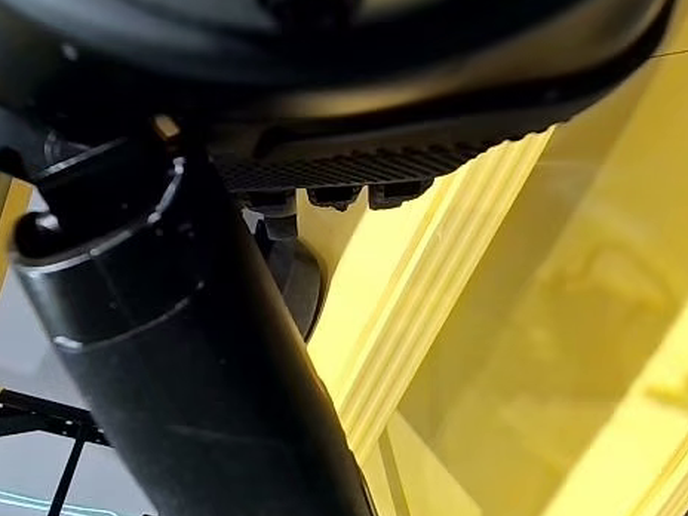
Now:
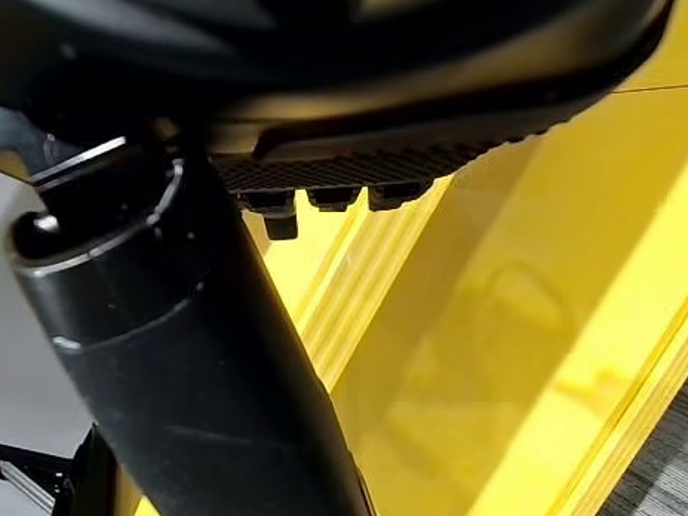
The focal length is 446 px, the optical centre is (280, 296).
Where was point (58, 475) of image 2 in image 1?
hidden
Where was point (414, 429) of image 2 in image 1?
[501, 409]
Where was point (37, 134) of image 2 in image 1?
on the gripper
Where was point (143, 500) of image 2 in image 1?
hidden
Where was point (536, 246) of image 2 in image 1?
[634, 219]
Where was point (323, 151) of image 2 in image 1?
on the gripper
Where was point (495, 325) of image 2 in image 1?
[589, 303]
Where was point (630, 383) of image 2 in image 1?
out of view
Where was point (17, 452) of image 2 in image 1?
hidden
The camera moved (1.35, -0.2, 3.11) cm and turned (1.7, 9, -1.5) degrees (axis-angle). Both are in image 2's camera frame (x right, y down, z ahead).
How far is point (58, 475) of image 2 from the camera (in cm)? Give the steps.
Match in image 1: hidden, so can't triangulate
Estimated depth ≈ 72.7 cm
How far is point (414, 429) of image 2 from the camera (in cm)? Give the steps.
Match in image 1: (501, 409)
Lens distortion: small
With the camera's turn undone = (501, 409) rotated by (-1.7, -9, 1.5) degrees = (418, 420)
Disparity in y = 420 - 429 = -9 px, too small to triangulate
Estimated depth ≈ 59.0 cm
